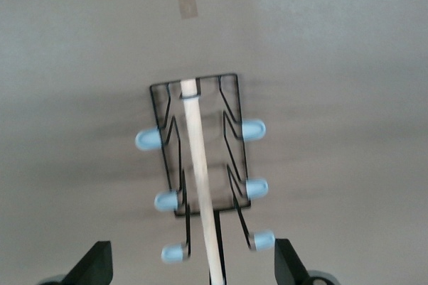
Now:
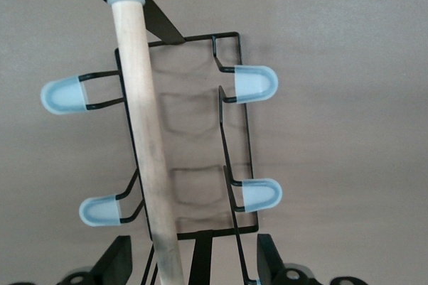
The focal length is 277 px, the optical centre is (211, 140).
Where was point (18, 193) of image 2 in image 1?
[75, 187]
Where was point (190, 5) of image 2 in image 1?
[202, 54]
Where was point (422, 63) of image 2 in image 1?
[360, 92]
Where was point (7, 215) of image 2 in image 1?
[67, 203]
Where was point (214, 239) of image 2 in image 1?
[220, 212]
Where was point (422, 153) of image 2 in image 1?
[361, 151]
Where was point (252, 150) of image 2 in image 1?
[246, 152]
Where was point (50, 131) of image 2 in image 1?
[100, 142]
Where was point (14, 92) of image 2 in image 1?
[73, 115]
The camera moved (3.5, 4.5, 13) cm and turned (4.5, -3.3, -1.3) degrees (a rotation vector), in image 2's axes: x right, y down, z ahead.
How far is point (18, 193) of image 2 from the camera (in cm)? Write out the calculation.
In image 1: (75, 187)
Lens distortion: small
Without the rotation = (75, 187) rotated by (-4.5, 3.3, 1.3) degrees = (91, 205)
Parallax in x = 91 - 18 = 73 px
Pixels from centre = 91 - 211 = -120 px
Depth = (focal length * move right - pixels from centre * move ahead) / parallax = (277 * 3.5 - (-120) * 13) / 73 = (969.5 - (-1560)) / 73 = 2529.5 / 73 = 34.7 cm
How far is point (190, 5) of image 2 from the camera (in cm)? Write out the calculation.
In image 1: (202, 54)
Lens distortion: small
Without the rotation = (202, 54) rotated by (-4.5, 3.3, 1.3) degrees = (220, 77)
Parallax in y = 77 - 5 = 72 px
Pixels from centre = 77 - 140 = -63 px
Depth = (focal length * move down - pixels from centre * move ahead) / parallax = (277 * 4.5 - (-63) * 13) / 72 = (1246.5 - (-819)) / 72 = 2065.5 / 72 = 28.7 cm
